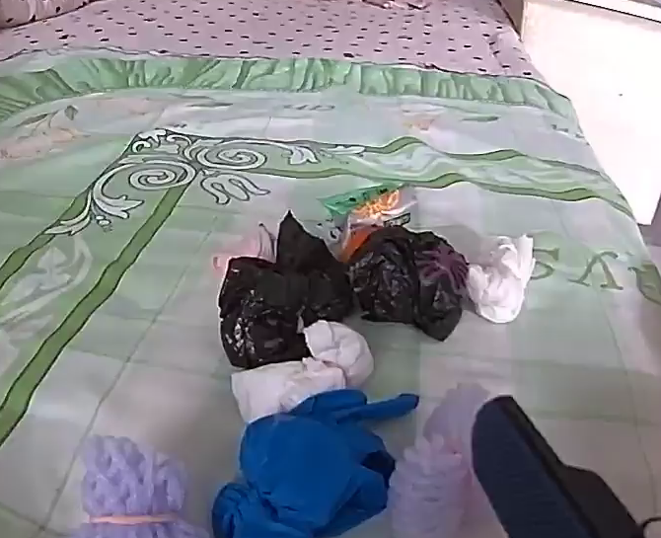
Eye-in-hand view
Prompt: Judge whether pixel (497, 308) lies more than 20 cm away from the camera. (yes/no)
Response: yes

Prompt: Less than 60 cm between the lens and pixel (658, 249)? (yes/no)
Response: no

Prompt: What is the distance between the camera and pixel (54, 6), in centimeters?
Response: 134.1 cm

